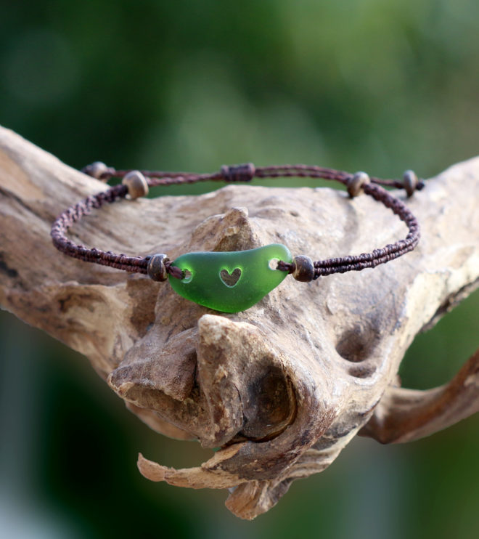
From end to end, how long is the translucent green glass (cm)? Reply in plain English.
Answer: The real-world length of the translucent green glass comes to approximately 2.1 centimeters.
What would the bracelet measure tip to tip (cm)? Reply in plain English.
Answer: The length of the bracelet is about 6.4 centimeters.
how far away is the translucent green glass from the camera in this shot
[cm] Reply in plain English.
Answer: In this image, the depth of the translucent green glass is roughly 16.7 centimeters.
